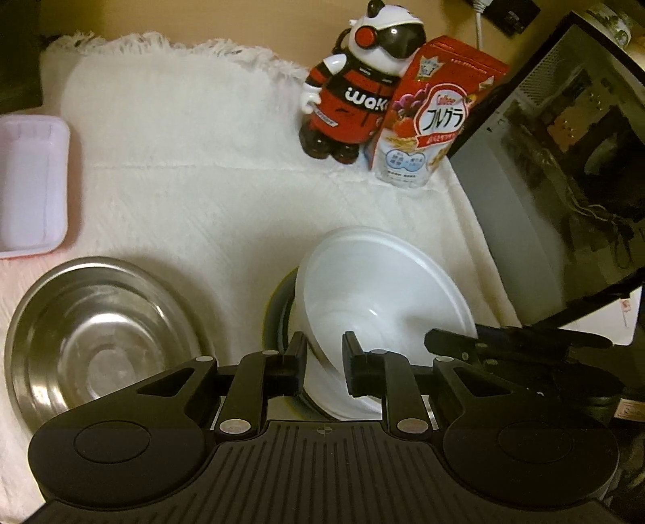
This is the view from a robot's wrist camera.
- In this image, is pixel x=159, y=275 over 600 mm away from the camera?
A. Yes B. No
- B.
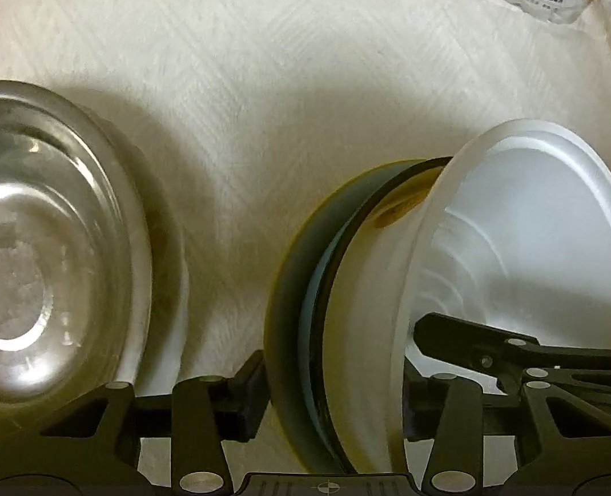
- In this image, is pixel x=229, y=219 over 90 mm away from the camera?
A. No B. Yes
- B.
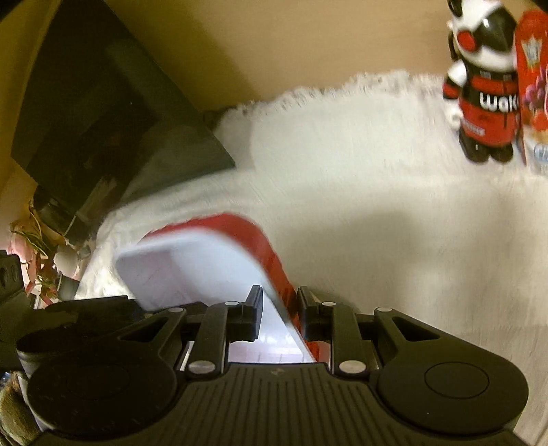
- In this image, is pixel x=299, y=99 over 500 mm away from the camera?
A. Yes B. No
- B.
